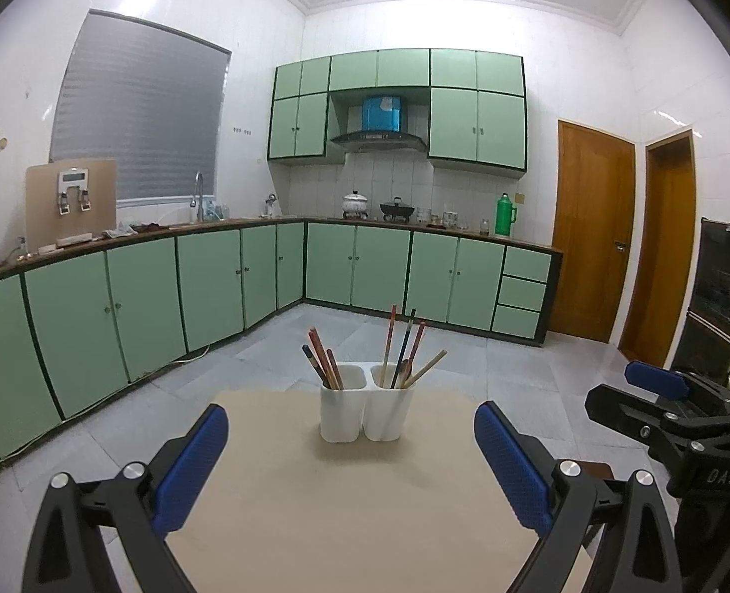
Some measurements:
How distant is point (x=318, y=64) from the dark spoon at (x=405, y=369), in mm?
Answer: Estimated: 2944 mm.
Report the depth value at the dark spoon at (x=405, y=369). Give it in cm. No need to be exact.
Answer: Somewhere near 50 cm.
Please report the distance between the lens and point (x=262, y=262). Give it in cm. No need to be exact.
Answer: That's 211 cm.
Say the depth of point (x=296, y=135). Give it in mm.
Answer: Close to 2523 mm.
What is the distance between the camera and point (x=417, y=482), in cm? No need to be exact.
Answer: Approximately 40 cm.
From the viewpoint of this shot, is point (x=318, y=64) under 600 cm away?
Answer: Yes.
